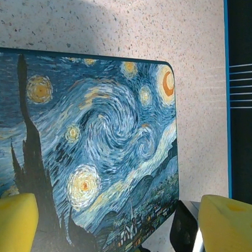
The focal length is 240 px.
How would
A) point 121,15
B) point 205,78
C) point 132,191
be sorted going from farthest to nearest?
point 205,78 > point 121,15 > point 132,191

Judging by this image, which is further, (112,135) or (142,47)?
(142,47)

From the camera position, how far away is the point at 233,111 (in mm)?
675

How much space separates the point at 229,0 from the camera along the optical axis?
0.642 meters

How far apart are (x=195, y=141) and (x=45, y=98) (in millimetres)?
389

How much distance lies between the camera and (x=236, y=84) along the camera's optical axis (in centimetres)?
66.1

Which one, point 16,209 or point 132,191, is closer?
point 16,209

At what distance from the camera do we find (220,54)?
0.569 meters

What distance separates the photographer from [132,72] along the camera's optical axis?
0.510 ft

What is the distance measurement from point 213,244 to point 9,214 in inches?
2.63

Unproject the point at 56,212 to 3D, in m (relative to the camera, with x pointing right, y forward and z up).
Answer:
(-0.032, 0.111, -0.039)

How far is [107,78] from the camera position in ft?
0.447

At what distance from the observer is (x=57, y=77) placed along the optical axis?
0.356 ft

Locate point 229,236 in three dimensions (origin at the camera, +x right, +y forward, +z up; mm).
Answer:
(30, 73, -32)

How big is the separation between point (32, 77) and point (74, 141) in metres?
0.037

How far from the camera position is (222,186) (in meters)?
0.602

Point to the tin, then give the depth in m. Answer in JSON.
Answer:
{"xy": [77, 117], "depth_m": 0.119}

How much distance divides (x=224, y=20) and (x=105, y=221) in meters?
0.640
